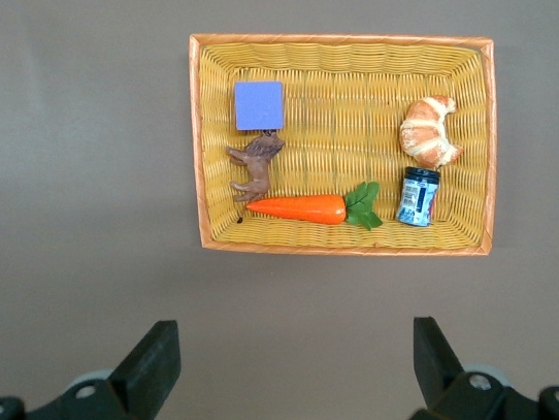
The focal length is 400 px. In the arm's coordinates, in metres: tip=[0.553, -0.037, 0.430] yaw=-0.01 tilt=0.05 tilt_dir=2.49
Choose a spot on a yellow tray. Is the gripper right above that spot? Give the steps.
Yellow tray: at (198, 136)
Spot straight below the gripper: (325, 195)
Offset right in the image ≈ -0.163 m
Offset up in the image ≈ 0.086 m
Image right, in the arm's axes = (cos(yaw), sin(yaw)) = (cos(-0.01), sin(-0.01)) = (1.000, -0.010)
Image up, in the arm's axes = (-sin(yaw), cos(yaw)) = (0.010, 1.000)
Move = offset right × image right + offset up × image up = -0.163 × (1.000, -0.010) + 0.086 × (0.010, 1.000) = (-0.162, 0.088) m
Target = tip + move = (0.553, -0.037) + (-0.162, 0.088) = (0.391, 0.051) m
Length of the move = √((-0.162)² + 0.088²) = 0.184 m
Lined up (within 0.02 m)? 0.184 ≥ 0.02, so no
